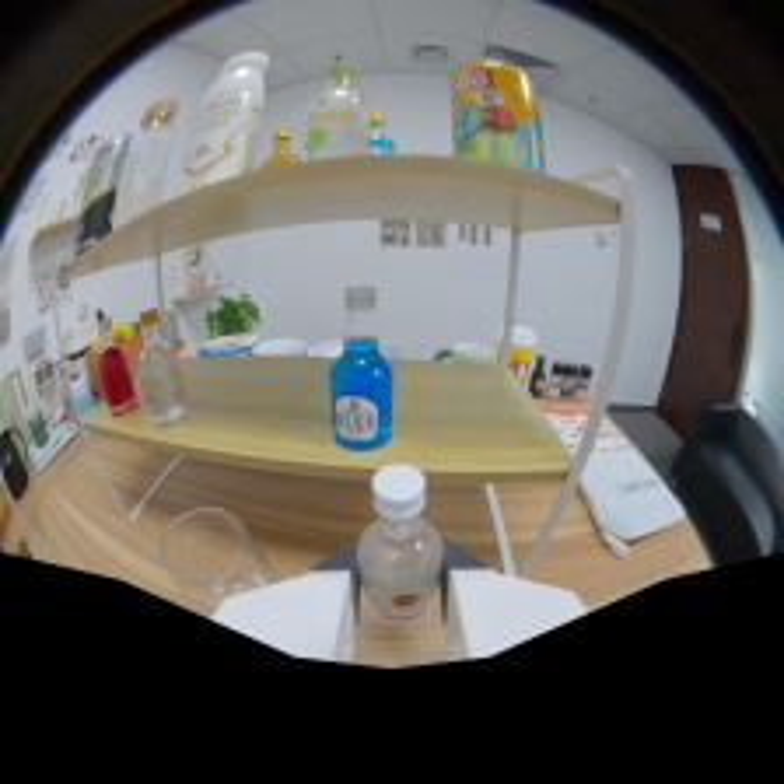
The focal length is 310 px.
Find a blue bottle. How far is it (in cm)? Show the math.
Location: (362, 379)
Opposite edges: (362, 288), (362, 449)
Size in pixels = 449 - 288 = 161 px
Actual size ≈ 9.7 cm
Distance = focal length * actual size / size in pixels = 310 * 9.7 / 161 = 18.7 cm
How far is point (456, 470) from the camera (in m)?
0.177
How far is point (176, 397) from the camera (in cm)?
20.7
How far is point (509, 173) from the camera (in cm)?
10.3
